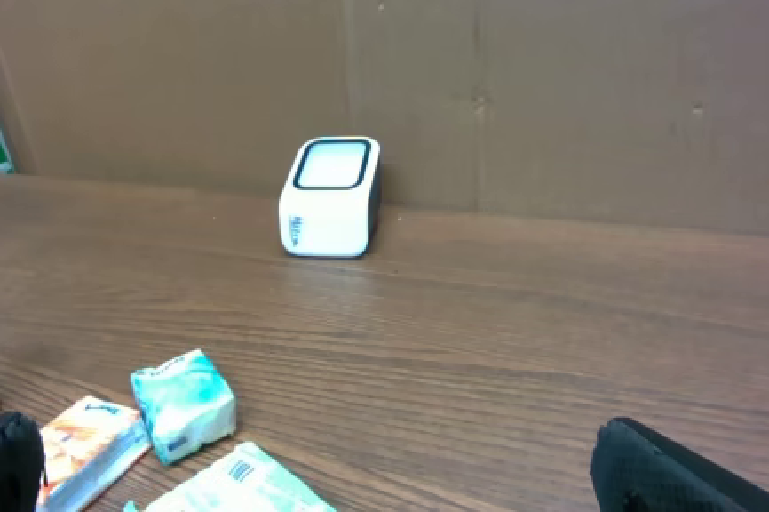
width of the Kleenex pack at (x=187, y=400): 2.1 inches.
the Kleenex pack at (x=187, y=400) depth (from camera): 13.7 inches.
